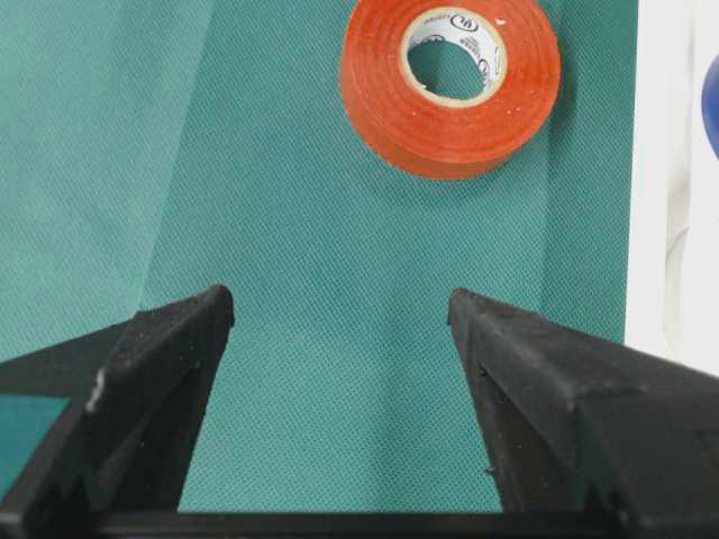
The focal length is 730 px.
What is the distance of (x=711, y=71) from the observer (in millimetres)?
268

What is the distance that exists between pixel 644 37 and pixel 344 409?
0.491ft

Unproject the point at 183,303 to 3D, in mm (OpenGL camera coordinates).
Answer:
(-32, -4, -136)

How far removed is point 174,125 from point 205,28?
37 millimetres

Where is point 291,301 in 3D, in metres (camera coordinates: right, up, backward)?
(-0.021, -0.007, -0.239)

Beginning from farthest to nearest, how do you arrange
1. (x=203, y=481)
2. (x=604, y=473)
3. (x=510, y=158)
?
(x=510, y=158) → (x=203, y=481) → (x=604, y=473)

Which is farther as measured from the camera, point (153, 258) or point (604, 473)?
point (153, 258)

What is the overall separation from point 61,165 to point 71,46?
42 millimetres

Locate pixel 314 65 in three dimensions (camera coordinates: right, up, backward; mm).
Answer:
(-15, 76, -257)

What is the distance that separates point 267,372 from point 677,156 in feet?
0.54

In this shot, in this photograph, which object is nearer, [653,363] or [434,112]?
[653,363]

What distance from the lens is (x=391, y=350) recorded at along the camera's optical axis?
0.24 metres

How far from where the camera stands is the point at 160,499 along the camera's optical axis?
0.12m

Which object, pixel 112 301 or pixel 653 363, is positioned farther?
pixel 112 301

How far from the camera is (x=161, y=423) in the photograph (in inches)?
4.95

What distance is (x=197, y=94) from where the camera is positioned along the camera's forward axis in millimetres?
249

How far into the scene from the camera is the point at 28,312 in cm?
22.8

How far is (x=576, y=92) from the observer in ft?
0.87

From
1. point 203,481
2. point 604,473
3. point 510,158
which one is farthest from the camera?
point 510,158

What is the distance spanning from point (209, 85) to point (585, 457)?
7.91 inches

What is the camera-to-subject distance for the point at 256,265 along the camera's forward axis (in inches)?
9.46

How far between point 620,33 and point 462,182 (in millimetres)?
87

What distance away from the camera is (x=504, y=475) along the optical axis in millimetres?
122
